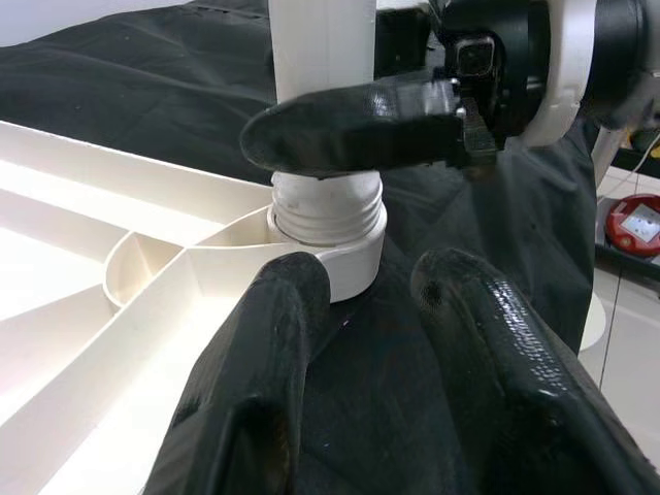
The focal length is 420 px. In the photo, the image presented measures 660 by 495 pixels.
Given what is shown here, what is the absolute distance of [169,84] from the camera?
406mm

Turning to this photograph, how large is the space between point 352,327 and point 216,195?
10.7 cm

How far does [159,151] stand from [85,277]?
13.0 cm

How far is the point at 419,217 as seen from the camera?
0.258m

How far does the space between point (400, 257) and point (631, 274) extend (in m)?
1.007

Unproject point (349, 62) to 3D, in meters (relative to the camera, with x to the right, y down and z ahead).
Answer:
(0.005, -0.062, 0.139)

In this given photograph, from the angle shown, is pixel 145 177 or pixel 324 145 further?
pixel 145 177

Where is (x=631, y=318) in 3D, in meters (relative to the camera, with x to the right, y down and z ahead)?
(0.666, 0.158, 0.921)

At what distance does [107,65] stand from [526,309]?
50.6 cm

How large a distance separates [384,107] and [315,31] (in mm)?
37

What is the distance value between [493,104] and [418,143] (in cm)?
3.3

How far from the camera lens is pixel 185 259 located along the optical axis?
179 mm

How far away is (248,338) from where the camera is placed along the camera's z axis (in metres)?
0.064

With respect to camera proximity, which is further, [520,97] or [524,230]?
[524,230]

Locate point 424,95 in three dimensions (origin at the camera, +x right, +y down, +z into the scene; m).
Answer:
(0.027, -0.045, 0.123)

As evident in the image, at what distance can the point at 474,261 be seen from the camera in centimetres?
8.1

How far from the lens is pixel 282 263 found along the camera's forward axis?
0.095 metres

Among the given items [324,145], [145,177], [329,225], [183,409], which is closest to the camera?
[183,409]

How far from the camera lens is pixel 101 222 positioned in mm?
205

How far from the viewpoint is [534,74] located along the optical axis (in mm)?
131

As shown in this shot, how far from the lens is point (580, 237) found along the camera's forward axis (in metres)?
0.257

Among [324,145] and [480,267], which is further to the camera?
[324,145]

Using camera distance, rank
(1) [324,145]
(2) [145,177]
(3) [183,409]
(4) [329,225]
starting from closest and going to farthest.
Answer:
(3) [183,409], (1) [324,145], (4) [329,225], (2) [145,177]
